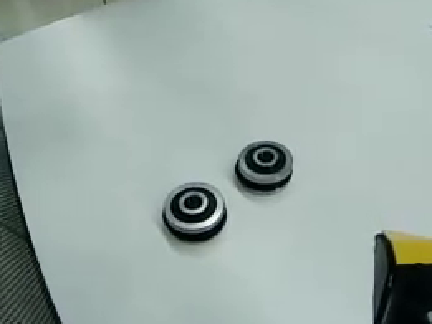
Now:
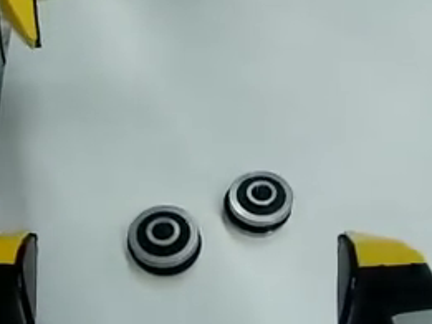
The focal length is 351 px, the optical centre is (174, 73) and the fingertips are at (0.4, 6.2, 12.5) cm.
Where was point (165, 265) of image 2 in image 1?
[200, 231]
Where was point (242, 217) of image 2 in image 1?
[253, 179]
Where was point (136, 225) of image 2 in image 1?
[169, 202]
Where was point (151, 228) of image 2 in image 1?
[183, 202]
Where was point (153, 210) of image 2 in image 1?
[180, 188]
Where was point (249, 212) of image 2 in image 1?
[258, 173]
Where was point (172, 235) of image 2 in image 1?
[202, 205]
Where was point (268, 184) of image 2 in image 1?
[270, 149]
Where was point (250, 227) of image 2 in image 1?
[261, 186]
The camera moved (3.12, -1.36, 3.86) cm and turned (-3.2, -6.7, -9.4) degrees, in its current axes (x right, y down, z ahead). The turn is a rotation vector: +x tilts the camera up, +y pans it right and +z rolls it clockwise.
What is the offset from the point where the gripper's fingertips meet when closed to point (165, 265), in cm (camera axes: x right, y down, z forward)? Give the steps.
Match in image 1: (200, 231)
Lens distortion: large, but it mostly cancels out here
With the camera's turn undone = (200, 231) rotated by (3.2, 6.7, 9.4) degrees = (216, 215)
Disparity in x = 216 - 165 = 51 px
Pixels from centre = 216 - 174 = 42 px
Depth = (focal length * move right - pixels from centre * move ahead) / disparity = (351 * 3.12 - 42 * 3.86) / 51 = (1095.12 - 162.12) / 51 = 933 / 51 = 18.3 cm
Right of the camera: about -0.5 cm
Down from the camera: about 11.2 cm
Offset = (right, down, depth) - fingertips = (-0.5, 11.2, 18.3) - (0.4, 6.2, 12.5) = (-0.9, 5.0, 5.8) cm
Would closing now pinch that exact spot? no
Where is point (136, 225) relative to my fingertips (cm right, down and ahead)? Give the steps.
Match in image 1: (169, 202)
Lens distortion: large, but it mostly cancels out here
With the camera's turn undone = (169, 202) rotated by (3.2, 6.7, 9.4) degrees = (191, 181)
Disparity in x = 191 - 136 = 55 px
Pixels from centre = 191 - 174 = 17 px
Depth = (focal length * move right - pixels from centre * move ahead) / disparity = (351 * 3.12 - 17 * 3.86) / 55 = (1095.12 - 65.62) / 55 = 1029.5 / 55 = 18.7 cm
Right of the camera: about -2.2 cm
Down from the camera: about 8.8 cm
Offset = (right, down, depth) - fingertips = (-2.2, 8.8, 18.7) - (0.4, 6.2, 12.5) = (-2.6, 2.6, 6.2) cm
Would closing now pinch that exact spot? no
